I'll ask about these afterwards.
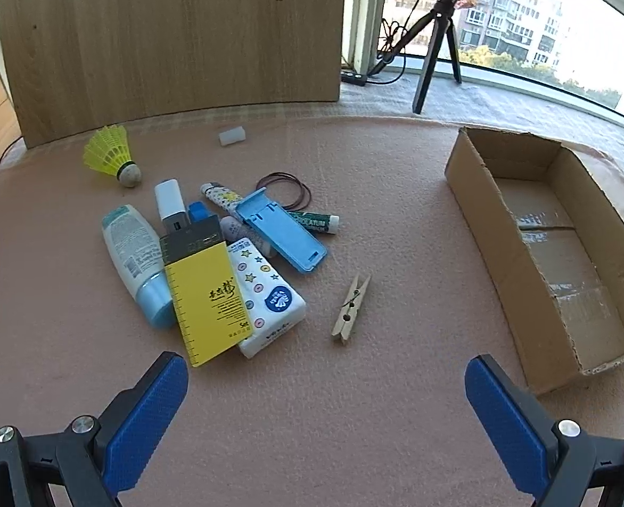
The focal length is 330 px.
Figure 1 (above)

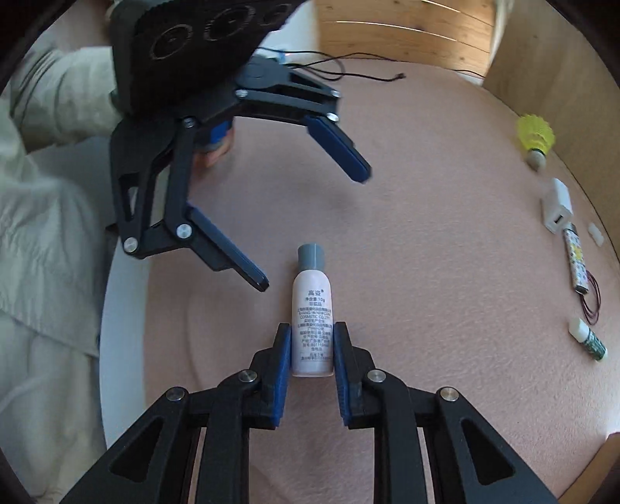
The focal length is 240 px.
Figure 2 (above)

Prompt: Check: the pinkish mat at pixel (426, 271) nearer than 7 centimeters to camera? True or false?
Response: False.

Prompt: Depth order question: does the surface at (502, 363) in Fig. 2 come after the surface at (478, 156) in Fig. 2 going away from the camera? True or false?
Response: False.

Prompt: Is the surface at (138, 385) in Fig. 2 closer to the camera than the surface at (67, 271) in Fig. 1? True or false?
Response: True.

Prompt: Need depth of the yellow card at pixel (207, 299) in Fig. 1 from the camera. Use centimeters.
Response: Roughly 21.4 centimeters.

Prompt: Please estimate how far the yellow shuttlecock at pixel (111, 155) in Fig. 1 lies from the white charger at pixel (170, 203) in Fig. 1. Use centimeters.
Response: Roughly 13.2 centimeters.

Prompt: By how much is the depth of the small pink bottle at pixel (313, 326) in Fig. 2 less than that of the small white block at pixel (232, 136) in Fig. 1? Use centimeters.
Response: 25.8 centimeters.

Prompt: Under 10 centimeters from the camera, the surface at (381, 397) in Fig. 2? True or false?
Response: True.

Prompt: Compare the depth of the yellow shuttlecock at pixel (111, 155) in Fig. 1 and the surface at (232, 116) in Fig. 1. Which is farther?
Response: The surface at (232, 116) in Fig. 1.

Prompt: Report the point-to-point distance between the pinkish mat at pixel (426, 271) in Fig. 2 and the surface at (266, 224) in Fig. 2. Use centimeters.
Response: Roughly 11.0 centimeters.

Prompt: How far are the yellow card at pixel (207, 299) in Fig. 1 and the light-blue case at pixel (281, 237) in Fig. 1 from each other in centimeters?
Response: Roughly 7.8 centimeters.

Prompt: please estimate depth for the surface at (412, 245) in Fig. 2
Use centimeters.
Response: Roughly 14.5 centimeters.

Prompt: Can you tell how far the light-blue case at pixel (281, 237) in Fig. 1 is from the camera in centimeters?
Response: Roughly 25.9 centimeters.

